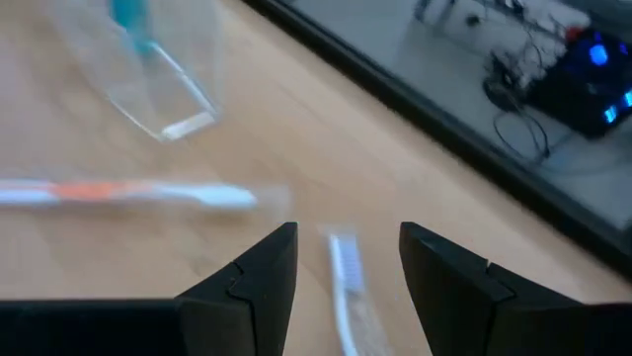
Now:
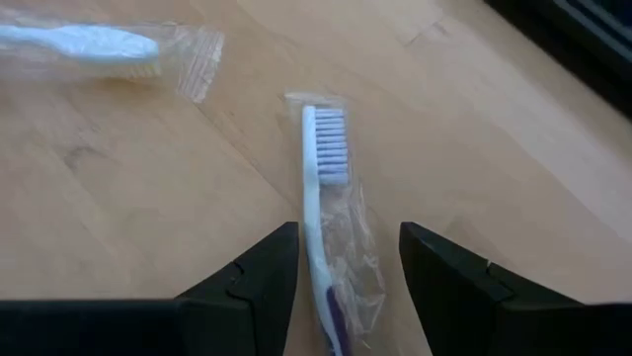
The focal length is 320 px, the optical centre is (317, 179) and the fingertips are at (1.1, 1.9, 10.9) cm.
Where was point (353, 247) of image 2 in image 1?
[370, 337]
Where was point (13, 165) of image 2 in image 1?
[160, 269]
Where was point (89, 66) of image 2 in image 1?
[206, 207]
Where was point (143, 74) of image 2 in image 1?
[240, 212]
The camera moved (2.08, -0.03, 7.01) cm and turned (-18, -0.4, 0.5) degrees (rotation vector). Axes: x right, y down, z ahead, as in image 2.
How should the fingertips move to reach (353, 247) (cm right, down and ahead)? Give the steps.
Same point in image 1: (370, 337)
Lens distortion: small, but the point shifts too little to triangulate reliably
Estimated depth ~ 11.4 cm
Right of the camera = (x - centre x) * depth / focal length = (353 - 317) * 11.4 / 320 = 1.3 cm
Down from the camera = (y - centre y) * depth / focal length = (247 - 179) * 11.4 / 320 = 2.4 cm
Offset = (right, down, depth) - fingertips = (1.3, 2.4, 11.4) - (1.1, 1.9, 10.9) = (0.2, 0.5, 0.5) cm
Between the fingers? yes
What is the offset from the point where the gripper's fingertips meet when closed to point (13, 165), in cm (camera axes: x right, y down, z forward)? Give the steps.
Same point in image 1: (160, 269)
Lens distortion: small
Without the rotation = (160, 269) rotated by (18, 0.4, -0.5) degrees = (169, 167)
Parallax in x = 169 - 13 = 156 px
Pixels from centre = 169 - 317 = -148 px
Depth = (focal length * move right - pixels from centre * move ahead) / parallax = (320 * 2.08 - (-148) * 7.01) / 156 = (665.6 - (-1037.48)) / 156 = 1703.08 / 156 = 10.9 cm
Right of the camera = (x - centre x) * depth / focal length = (13 - 317) * 10.9 / 320 = -10.4 cm
Down from the camera = (y - centre y) * depth / focal length = (165 - 179) * 10.9 / 320 = -0.5 cm
Offset = (right, down, depth) - fingertips = (-10.4, -0.5, 10.9) - (1.1, 1.9, 10.9) = (-11.5, -2.4, 0.0) cm
Between the fingers? no
